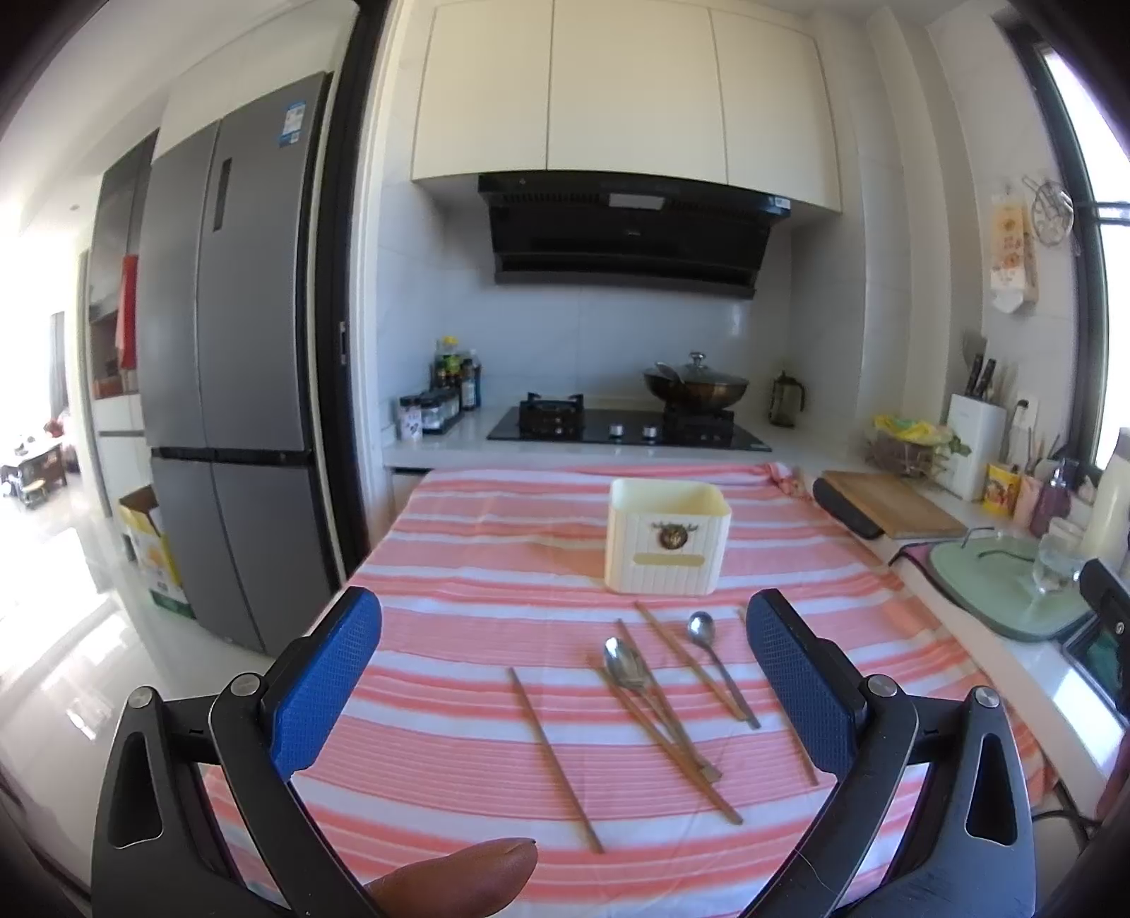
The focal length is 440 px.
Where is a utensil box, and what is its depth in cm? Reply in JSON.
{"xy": [669, 530], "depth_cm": 53.8}
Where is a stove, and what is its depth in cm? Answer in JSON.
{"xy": [539, 419], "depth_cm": 121.6}
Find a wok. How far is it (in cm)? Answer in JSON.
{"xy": [692, 387], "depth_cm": 111.0}
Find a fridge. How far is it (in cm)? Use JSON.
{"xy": [225, 227], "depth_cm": 78.7}
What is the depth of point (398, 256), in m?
1.004
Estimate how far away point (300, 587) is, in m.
1.094
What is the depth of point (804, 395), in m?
1.314
